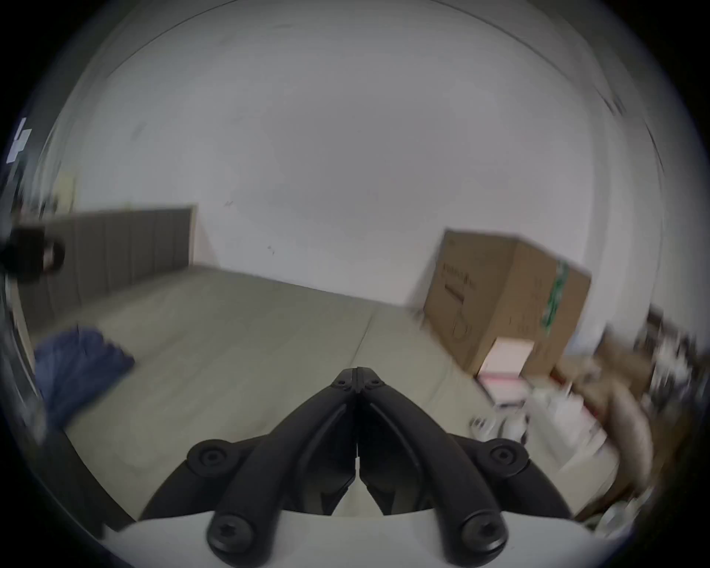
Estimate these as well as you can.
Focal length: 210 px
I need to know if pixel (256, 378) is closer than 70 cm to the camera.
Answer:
Yes.
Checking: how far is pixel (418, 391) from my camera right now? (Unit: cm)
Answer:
Around 45.7 cm.
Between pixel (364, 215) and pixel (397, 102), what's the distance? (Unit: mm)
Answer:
Around 685 mm.
